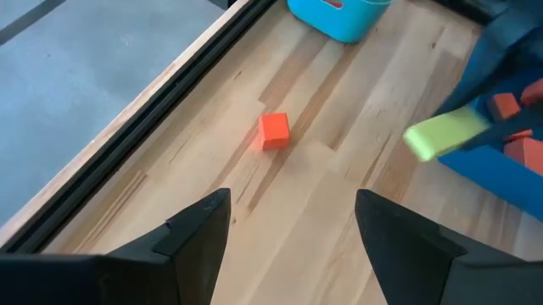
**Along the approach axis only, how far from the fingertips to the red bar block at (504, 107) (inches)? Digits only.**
10.0

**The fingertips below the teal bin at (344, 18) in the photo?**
yes

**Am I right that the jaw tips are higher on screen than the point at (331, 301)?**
yes

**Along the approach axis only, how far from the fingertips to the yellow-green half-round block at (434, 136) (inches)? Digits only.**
4.1

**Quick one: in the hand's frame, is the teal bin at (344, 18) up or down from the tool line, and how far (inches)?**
3.9 up

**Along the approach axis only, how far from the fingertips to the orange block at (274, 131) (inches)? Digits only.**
7.2

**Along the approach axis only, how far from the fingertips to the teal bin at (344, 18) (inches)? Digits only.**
10.9

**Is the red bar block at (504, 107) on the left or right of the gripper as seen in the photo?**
right

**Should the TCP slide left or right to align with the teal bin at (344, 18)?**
right

